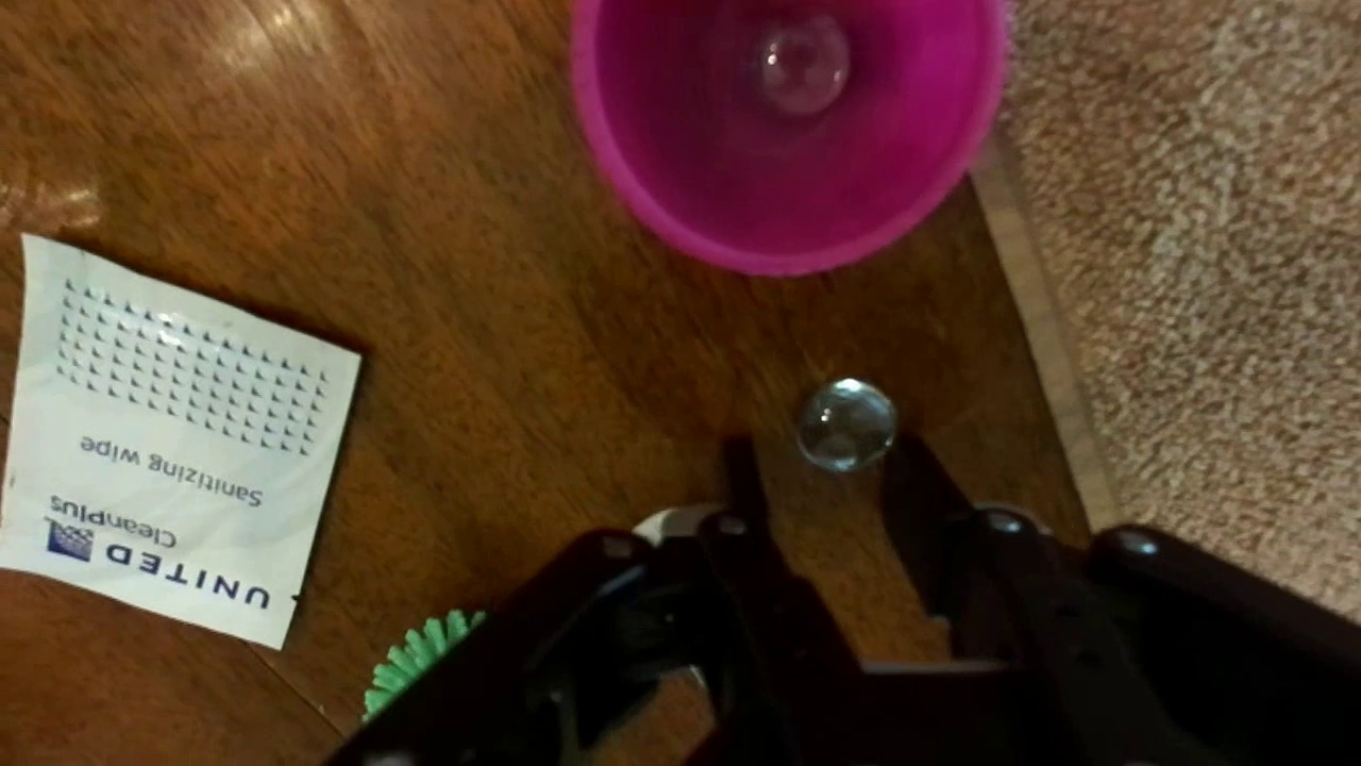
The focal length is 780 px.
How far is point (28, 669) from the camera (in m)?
0.19
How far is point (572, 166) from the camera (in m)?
0.14
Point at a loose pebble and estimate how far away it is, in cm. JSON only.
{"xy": [846, 426], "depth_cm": 16.5}
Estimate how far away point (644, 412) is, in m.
0.16
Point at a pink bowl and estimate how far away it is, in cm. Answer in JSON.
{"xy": [782, 228], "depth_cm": 12.8}
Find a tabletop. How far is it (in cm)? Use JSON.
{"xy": [425, 160], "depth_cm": 14.3}
